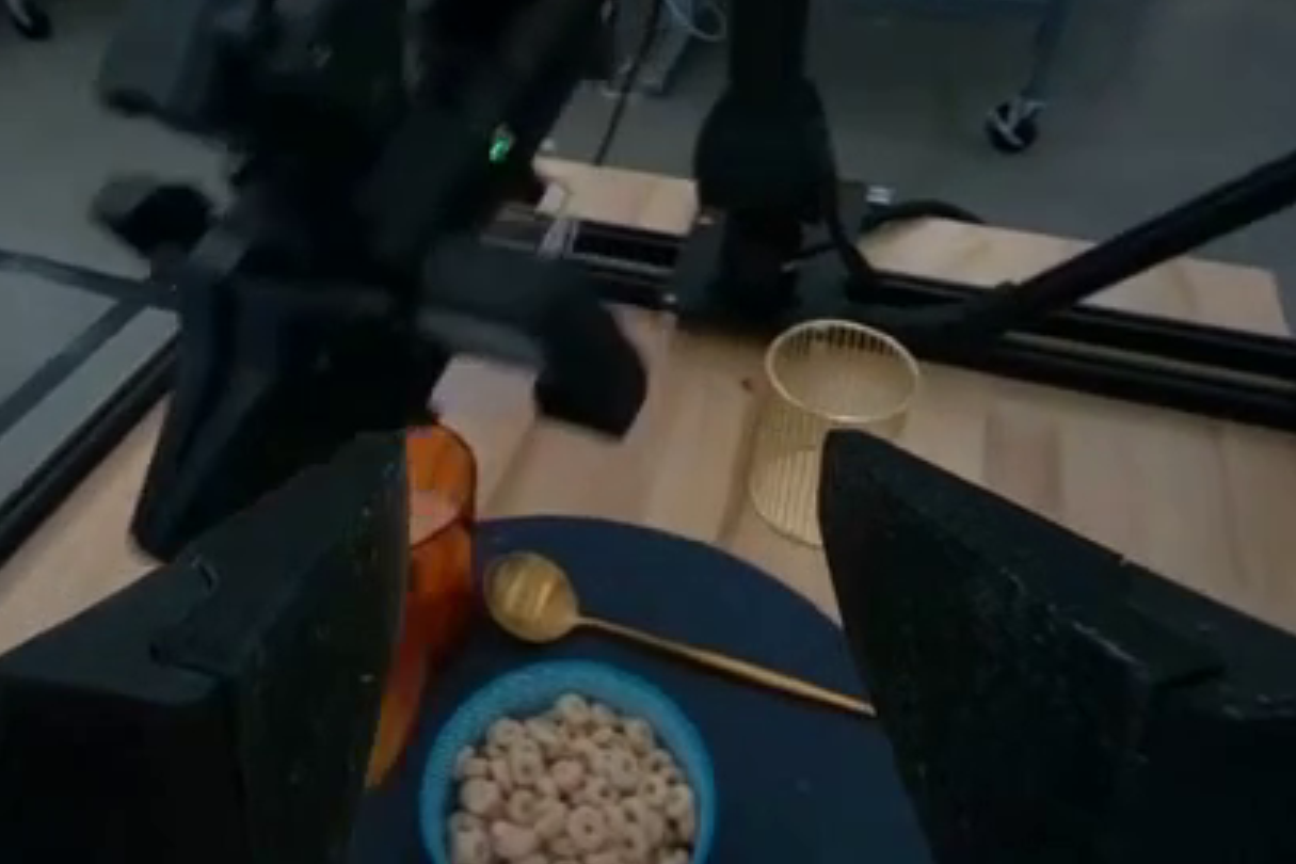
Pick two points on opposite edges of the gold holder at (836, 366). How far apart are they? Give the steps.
True size ≈ 12.3 cm
Opposite edges: (754, 506), (871, 330)
Apparent size = sqrt((871 - 754)^2 + (506 - 330)^2) = 211 px
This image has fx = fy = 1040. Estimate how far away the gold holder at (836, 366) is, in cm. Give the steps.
Depth = focal length * true size / apparent size = 1040 * 12.3 / 211 = 60.6 cm
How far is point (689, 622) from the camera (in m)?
0.553
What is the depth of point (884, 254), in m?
0.819
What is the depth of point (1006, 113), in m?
2.528
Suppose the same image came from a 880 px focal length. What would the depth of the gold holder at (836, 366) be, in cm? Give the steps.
Depth = focal length * true size / apparent size = 880 * 12.3 / 211 = 51.3 cm
